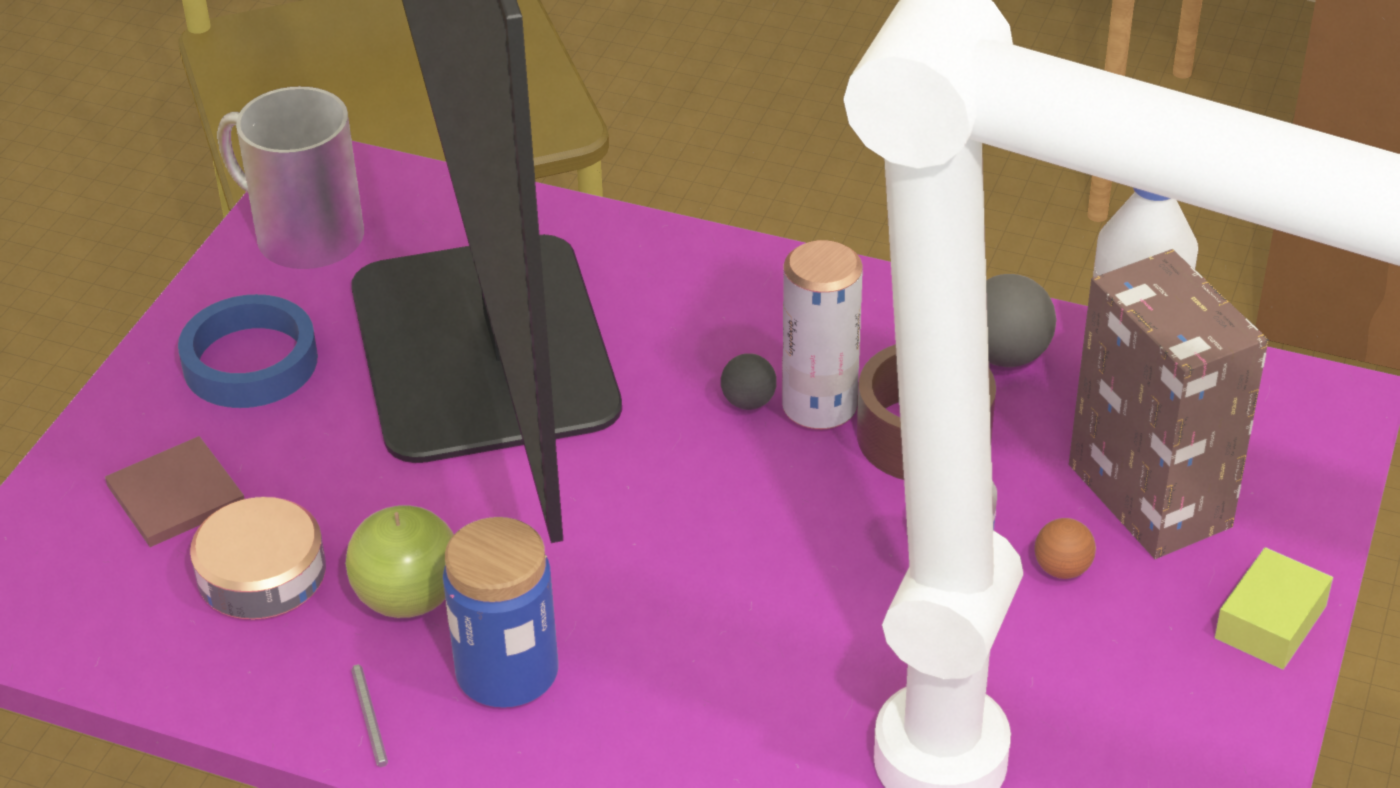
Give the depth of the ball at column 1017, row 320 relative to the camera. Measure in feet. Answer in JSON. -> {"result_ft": 5.5}
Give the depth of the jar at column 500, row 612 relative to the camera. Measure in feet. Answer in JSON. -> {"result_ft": 4.7}
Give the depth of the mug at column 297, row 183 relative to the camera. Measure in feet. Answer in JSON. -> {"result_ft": 5.8}
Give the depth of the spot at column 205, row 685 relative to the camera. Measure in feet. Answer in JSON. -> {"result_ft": 5.0}
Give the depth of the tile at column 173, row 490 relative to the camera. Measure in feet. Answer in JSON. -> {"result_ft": 5.4}
